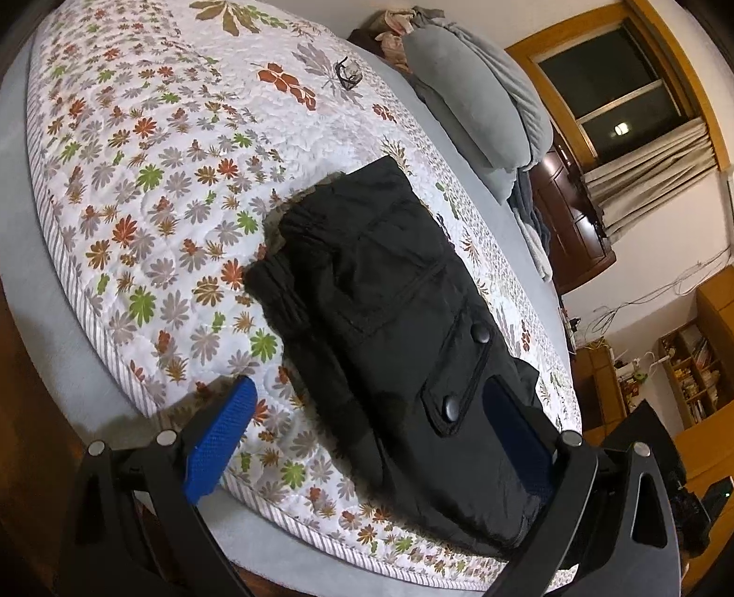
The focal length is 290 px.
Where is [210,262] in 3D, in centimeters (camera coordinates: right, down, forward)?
(-7.2, -1.7, 11.8)

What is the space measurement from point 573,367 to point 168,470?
2.853 m

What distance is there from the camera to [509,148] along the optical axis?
35.54 inches

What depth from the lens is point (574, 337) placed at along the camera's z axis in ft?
6.752

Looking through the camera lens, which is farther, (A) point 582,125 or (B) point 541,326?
(A) point 582,125

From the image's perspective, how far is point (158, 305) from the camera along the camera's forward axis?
9.7cm

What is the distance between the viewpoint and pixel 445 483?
13.8cm

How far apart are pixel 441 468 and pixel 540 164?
2.051 m

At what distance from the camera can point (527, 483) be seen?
6.7 cm

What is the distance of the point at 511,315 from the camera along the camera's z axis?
0.615 meters

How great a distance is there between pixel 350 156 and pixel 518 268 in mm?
809

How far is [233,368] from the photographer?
4.50 inches

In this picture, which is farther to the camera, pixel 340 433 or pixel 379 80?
pixel 379 80

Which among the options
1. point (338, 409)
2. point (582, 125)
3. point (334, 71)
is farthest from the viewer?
point (582, 125)

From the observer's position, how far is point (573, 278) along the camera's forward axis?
1774 millimetres

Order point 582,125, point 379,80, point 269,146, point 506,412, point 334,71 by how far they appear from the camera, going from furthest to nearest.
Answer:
point 582,125 > point 379,80 > point 334,71 > point 269,146 > point 506,412

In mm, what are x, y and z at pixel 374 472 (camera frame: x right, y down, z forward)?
(4, 87, 126)

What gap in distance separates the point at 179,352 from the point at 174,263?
1.52 inches

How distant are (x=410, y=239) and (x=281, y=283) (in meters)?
0.097

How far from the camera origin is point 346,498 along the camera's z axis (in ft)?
0.417

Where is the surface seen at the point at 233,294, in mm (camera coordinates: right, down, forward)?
(-61, -2, 123)

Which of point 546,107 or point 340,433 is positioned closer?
point 340,433

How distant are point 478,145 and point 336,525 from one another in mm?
1196
